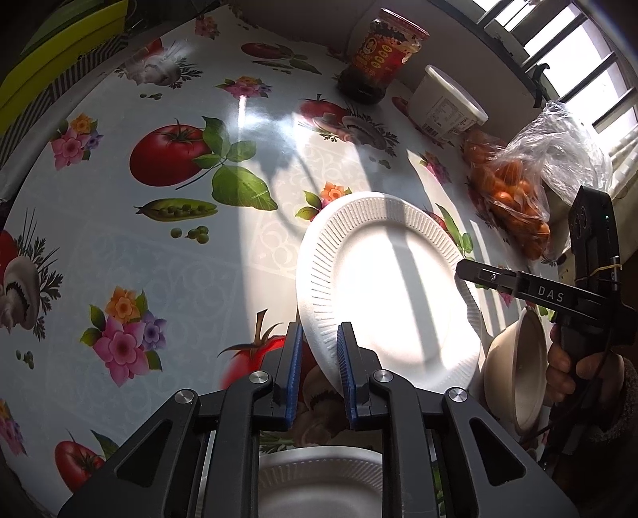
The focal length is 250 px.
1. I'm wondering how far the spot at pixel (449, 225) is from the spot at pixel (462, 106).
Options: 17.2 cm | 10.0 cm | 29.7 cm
17.2 cm
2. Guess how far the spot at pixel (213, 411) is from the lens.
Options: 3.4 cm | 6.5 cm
6.5 cm
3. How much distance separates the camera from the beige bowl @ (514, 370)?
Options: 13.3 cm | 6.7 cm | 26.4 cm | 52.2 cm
13.3 cm
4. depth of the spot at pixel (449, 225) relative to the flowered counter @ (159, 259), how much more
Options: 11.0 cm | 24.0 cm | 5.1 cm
11.0 cm
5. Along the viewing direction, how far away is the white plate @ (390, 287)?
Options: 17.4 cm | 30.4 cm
17.4 cm
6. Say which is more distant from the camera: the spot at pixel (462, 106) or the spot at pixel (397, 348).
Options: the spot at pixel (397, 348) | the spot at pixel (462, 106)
the spot at pixel (462, 106)
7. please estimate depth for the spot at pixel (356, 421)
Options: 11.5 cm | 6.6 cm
6.6 cm
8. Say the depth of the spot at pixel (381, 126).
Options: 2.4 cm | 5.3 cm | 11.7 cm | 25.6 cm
25.6 cm
